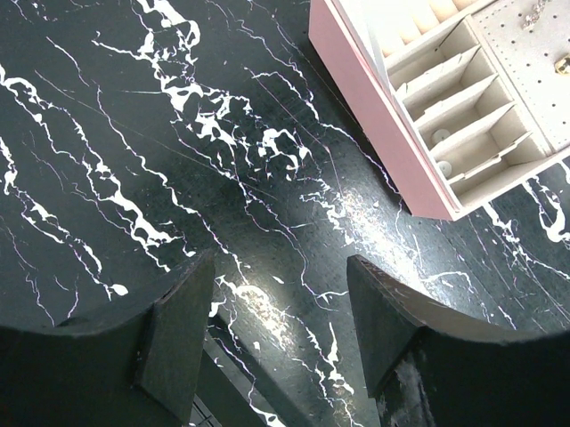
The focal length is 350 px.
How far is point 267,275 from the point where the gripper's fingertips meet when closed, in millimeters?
147

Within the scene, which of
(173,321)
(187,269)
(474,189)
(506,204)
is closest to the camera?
(173,321)

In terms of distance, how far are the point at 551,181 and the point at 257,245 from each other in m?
0.248

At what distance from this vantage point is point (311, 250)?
0.955 ft

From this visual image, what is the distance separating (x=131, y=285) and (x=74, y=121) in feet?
0.485

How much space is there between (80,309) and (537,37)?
0.390 metres

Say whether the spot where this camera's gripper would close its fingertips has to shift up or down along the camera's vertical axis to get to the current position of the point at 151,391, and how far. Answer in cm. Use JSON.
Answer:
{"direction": "down", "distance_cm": 2.2}

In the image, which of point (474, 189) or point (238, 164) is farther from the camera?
point (238, 164)

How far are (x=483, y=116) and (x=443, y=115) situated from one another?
3.4 centimetres

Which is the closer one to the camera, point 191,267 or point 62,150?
point 191,267

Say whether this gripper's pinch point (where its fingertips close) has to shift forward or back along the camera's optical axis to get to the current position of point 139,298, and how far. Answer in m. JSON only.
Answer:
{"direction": "back", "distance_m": 0.057}

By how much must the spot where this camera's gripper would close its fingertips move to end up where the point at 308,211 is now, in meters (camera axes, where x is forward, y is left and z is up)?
(0.141, -0.020, 0.024)

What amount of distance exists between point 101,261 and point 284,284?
15.9 centimetres

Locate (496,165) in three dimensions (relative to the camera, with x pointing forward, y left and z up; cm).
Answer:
(23.7, -14.5, 3.5)

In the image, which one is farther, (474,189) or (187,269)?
(474,189)

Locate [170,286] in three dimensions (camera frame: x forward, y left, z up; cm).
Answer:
(10.1, 3.4, -2.0)

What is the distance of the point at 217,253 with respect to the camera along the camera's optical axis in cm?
29.4

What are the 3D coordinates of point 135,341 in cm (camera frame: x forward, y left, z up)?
(7.2, 3.1, -2.6)

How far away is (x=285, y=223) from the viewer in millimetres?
291

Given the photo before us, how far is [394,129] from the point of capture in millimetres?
217

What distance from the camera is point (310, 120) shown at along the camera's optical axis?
287 mm

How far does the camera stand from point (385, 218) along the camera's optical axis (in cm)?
28.8

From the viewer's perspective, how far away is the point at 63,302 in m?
0.299

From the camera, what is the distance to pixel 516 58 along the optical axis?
20.5 centimetres

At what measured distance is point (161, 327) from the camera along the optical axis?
0.086 m

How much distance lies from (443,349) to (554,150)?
0.203 metres

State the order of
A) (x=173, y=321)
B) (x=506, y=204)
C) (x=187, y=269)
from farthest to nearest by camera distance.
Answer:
(x=506, y=204), (x=187, y=269), (x=173, y=321)
